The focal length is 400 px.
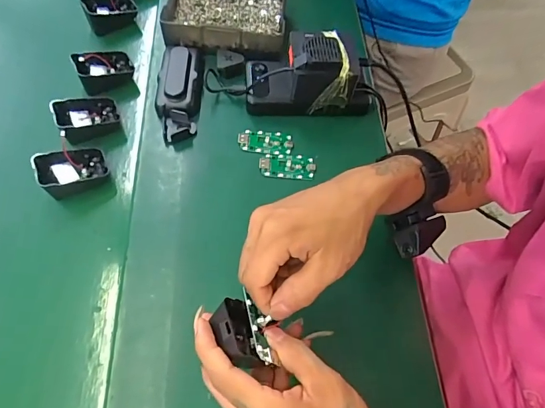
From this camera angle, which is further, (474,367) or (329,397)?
(474,367)

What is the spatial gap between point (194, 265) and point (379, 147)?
0.875ft

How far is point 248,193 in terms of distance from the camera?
453 mm

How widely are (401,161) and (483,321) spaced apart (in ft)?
0.753

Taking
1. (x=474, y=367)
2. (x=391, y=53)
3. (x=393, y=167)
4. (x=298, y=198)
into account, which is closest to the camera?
(x=298, y=198)

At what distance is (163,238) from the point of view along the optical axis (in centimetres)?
42.0

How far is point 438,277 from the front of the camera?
52.9 centimetres

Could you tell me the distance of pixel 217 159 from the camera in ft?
1.540

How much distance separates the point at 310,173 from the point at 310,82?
0.104 metres

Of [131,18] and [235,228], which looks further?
[131,18]

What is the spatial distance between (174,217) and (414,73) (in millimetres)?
565

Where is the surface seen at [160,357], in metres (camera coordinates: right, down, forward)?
(-0.101, 0.138, 0.361)

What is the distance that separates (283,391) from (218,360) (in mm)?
48

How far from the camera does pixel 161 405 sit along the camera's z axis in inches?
13.59

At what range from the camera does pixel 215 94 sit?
50.9 centimetres

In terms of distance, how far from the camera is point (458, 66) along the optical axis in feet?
2.945

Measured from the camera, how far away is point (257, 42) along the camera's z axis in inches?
20.76

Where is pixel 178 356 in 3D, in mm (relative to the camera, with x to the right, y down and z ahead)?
(-86, 138, 364)

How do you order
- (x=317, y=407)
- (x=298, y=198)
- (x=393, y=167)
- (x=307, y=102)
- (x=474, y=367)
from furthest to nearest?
1. (x=307, y=102)
2. (x=474, y=367)
3. (x=393, y=167)
4. (x=298, y=198)
5. (x=317, y=407)

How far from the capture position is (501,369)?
407 mm

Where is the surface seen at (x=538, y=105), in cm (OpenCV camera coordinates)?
(23.9, -8.8, 36.0)

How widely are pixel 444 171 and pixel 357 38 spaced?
0.514 meters

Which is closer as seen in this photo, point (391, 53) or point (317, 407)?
point (317, 407)
